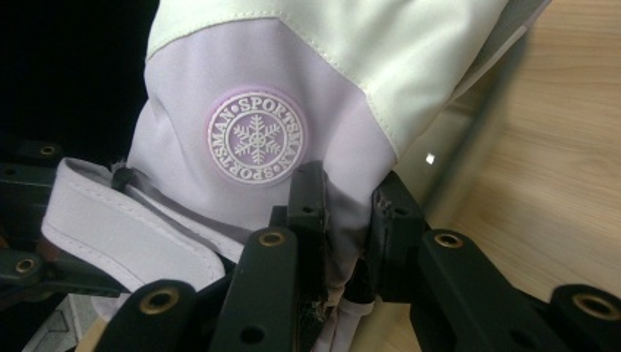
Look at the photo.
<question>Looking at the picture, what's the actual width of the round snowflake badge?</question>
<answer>2.7 centimetres.</answer>
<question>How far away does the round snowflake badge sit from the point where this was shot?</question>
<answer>9.0 centimetres.</answer>
